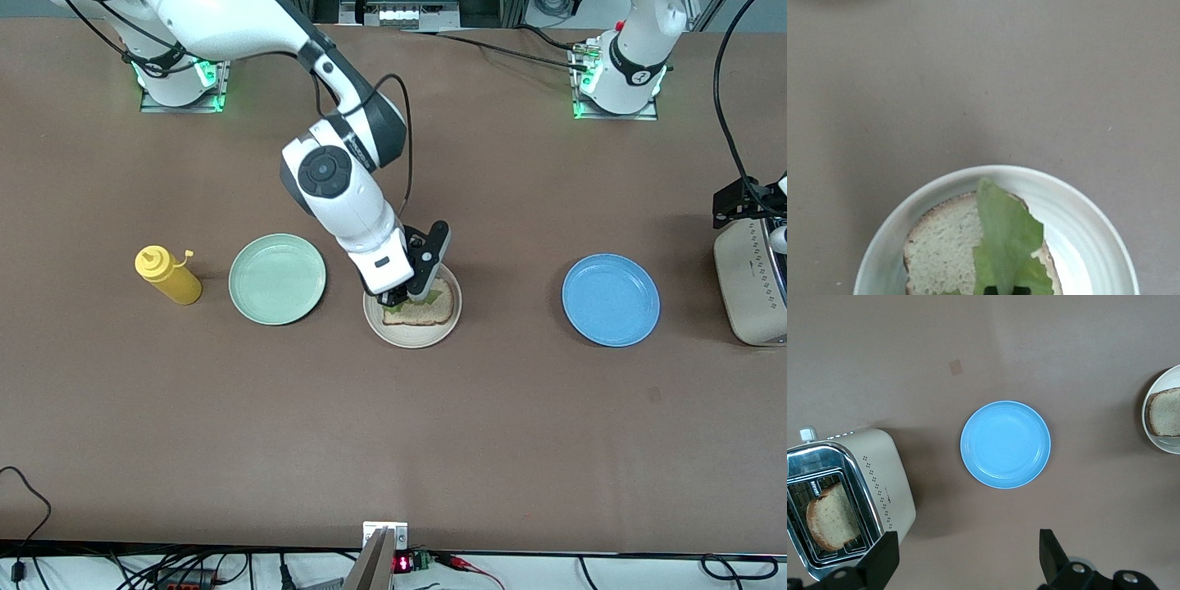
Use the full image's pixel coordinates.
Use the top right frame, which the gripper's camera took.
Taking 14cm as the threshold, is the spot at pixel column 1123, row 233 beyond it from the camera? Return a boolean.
true
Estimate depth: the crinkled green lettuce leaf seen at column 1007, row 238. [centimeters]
15.7cm
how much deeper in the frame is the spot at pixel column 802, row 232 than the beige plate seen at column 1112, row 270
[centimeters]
6.1cm
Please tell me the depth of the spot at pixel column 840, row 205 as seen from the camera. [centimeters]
33.4cm
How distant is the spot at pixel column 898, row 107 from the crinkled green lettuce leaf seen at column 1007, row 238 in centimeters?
21.7cm
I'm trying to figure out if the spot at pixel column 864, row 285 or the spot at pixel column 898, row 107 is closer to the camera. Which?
the spot at pixel column 864, row 285
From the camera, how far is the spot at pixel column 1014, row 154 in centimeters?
32.2cm
